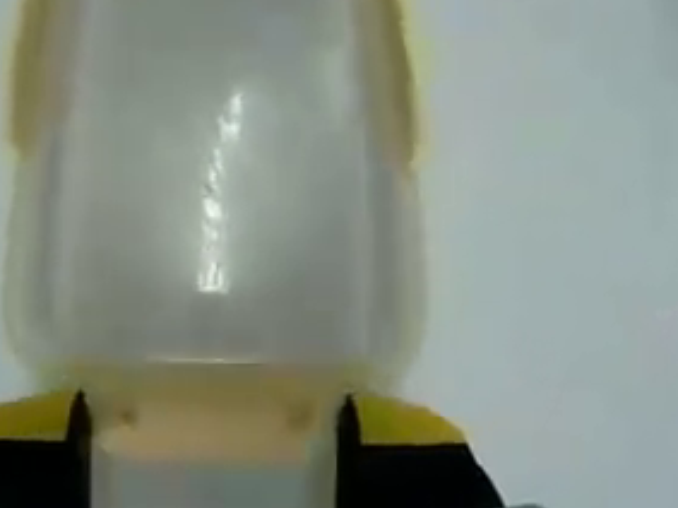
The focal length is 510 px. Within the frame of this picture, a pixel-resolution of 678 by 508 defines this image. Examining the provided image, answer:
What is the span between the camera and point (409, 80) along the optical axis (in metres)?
0.154

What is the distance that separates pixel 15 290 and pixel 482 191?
0.461ft

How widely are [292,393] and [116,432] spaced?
0.044 metres

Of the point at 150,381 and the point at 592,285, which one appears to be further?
the point at 592,285

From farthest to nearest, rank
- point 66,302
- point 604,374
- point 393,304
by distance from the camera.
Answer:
1. point 604,374
2. point 393,304
3. point 66,302

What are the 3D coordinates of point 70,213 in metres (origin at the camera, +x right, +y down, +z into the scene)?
(-0.069, -0.010, 0.120)

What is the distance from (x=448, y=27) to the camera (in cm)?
16.4

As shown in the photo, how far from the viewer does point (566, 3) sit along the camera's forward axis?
18.3 cm

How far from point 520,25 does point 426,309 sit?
113mm

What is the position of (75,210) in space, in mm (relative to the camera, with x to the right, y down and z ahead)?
(-68, -10, 120)

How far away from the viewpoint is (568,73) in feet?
0.576

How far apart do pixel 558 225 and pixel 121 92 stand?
5.71 inches

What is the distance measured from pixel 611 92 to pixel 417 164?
0.334 feet

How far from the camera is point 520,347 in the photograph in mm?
153

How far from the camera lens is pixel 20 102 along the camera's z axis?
0.406 feet

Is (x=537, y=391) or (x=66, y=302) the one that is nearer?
(x=66, y=302)

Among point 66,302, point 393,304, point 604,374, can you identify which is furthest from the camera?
point 604,374

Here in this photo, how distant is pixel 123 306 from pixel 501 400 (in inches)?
4.47

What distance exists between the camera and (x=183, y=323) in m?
0.123

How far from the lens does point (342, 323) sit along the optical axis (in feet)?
0.437

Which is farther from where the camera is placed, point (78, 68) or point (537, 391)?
point (537, 391)

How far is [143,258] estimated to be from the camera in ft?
0.403

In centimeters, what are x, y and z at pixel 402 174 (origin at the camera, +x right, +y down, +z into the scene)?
(1.9, -2.2, 14.7)
